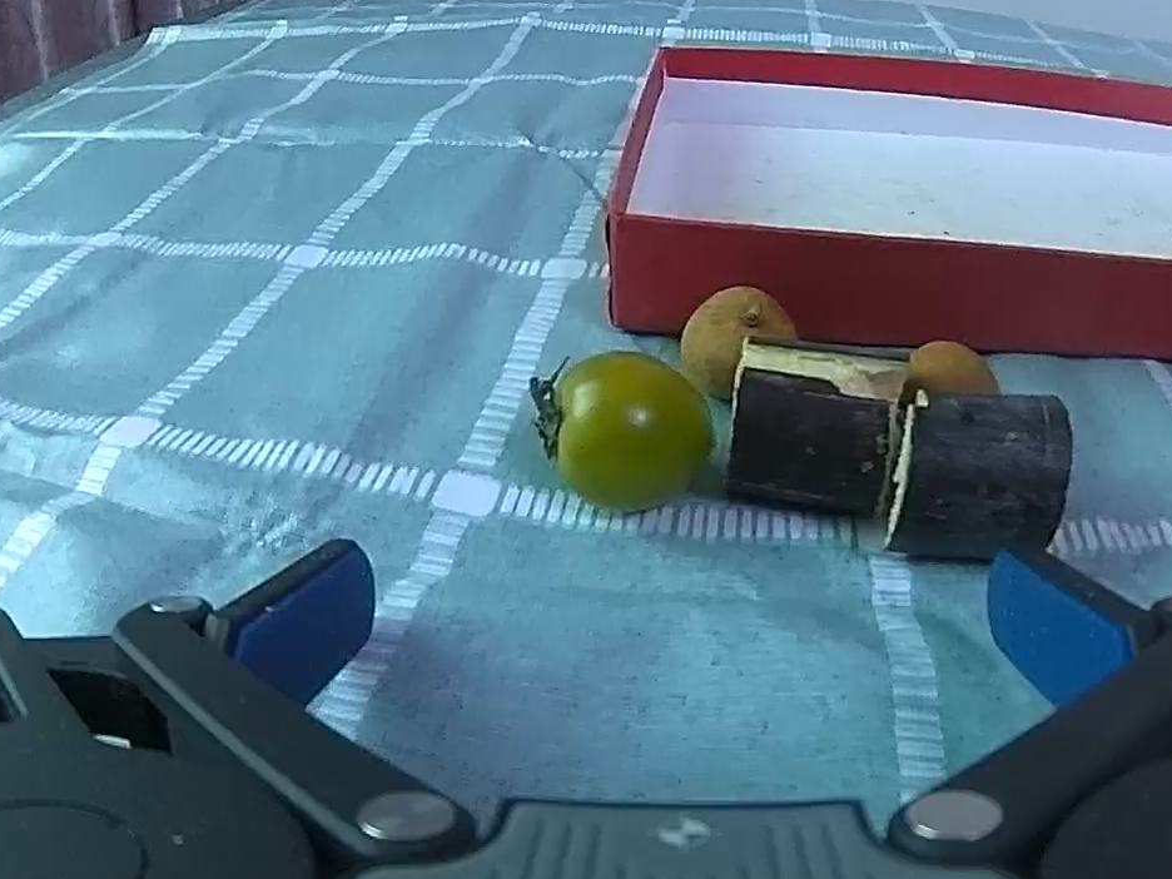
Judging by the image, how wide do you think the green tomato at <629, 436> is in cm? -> 3.3 cm
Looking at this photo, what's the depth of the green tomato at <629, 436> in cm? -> 18.1 cm
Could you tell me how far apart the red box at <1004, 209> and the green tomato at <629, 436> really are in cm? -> 21.4 cm
